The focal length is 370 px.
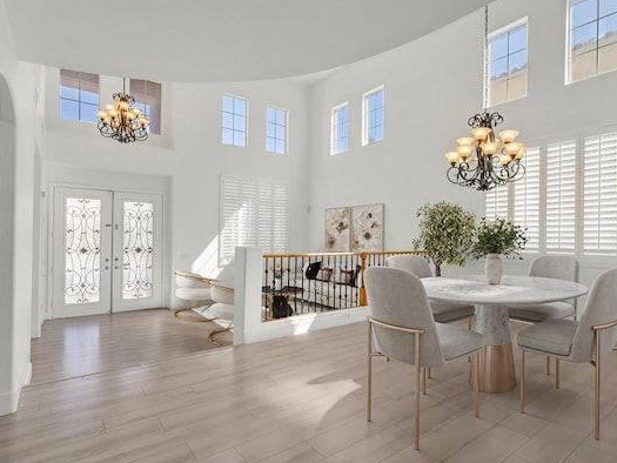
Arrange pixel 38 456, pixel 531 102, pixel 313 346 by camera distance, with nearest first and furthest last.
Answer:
1. pixel 38 456
2. pixel 313 346
3. pixel 531 102

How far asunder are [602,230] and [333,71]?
6.39 meters

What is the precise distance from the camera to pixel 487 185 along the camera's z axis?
432 centimetres

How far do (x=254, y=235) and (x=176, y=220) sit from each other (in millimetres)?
1747

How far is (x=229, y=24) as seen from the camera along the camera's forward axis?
217 cm

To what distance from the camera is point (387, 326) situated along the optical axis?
2.29m

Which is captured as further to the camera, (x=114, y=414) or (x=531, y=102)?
(x=531, y=102)

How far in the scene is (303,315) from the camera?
15.9ft

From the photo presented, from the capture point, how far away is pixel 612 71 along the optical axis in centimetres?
424

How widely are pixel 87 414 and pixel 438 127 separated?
19.9 ft

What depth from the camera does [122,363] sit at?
413cm

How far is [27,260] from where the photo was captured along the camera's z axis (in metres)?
3.25

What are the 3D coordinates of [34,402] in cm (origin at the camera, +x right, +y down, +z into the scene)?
(-203, 127, 280)

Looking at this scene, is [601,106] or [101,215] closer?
[601,106]

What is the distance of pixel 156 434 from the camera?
7.59 ft

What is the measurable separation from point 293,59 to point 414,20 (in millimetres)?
900

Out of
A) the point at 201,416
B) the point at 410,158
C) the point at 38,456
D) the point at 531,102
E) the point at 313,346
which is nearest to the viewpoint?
the point at 38,456

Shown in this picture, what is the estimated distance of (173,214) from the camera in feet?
23.6

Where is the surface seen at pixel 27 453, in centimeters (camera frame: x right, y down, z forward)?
(-159, 126, 214)

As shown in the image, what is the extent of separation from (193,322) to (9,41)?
468cm

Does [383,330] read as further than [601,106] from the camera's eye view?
No

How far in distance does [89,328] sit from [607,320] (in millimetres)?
6286

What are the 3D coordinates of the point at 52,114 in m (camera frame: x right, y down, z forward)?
(-4.29, -1.96, 6.41)
